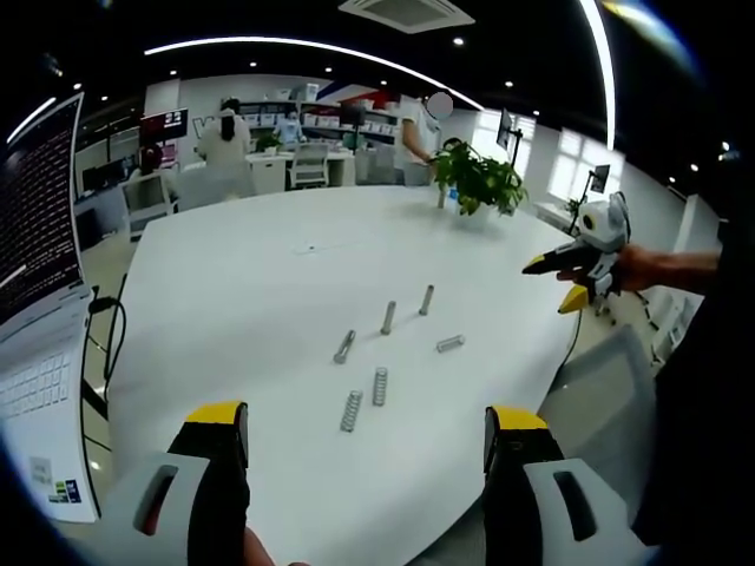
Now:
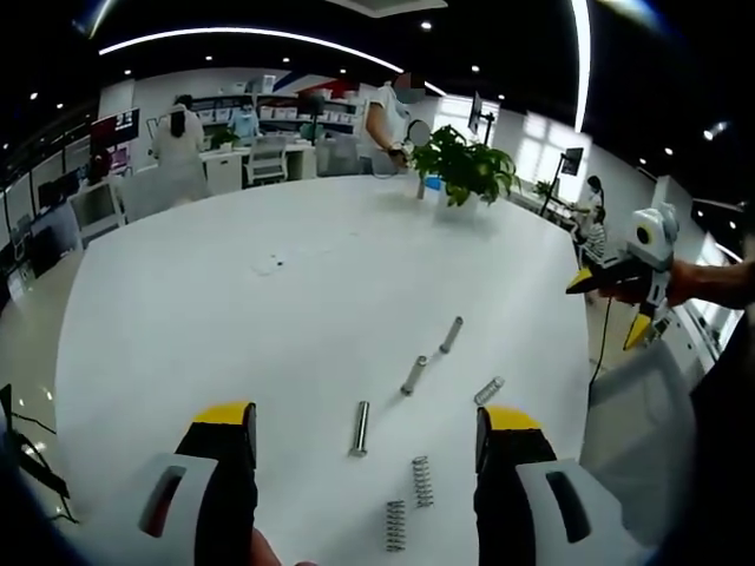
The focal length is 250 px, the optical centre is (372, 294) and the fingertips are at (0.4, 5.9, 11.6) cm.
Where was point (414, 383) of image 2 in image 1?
[391, 326]
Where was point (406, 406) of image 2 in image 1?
[382, 341]
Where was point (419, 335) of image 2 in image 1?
[407, 304]
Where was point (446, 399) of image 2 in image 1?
[414, 342]
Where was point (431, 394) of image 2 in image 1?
[404, 338]
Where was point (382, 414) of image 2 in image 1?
[363, 342]
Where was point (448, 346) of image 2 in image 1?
[425, 309]
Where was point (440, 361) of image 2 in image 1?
[417, 319]
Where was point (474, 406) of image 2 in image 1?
[438, 356]
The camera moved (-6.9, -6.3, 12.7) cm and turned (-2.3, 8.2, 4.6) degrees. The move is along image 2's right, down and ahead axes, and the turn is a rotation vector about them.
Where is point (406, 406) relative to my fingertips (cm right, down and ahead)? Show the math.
Match in image 1: (382, 341)
Lens distortion: too large to triangulate
Estimated depth ≈ 25.0 cm
Right of the camera ≈ 3.7 cm
Down from the camera ≈ 12.1 cm
From the fingertips = (right, down, depth) − fingertips = (3.7, 12.1, 25.0) − (0.4, 5.9, 11.6) = (3.3, 6.2, 13.4) cm
Between the fingers? no
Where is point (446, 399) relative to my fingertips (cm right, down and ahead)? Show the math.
Match in image 1: (414, 342)
Lens distortion: too large to triangulate
Estimated depth ≈ 26.3 cm
Right of the camera ≈ 8.6 cm
Down from the camera ≈ 12.2 cm
From the fingertips = (right, down, depth) − fingertips = (8.6, 12.2, 26.3) − (0.4, 5.9, 11.6) = (8.2, 6.3, 14.7) cm
Between the fingers? no
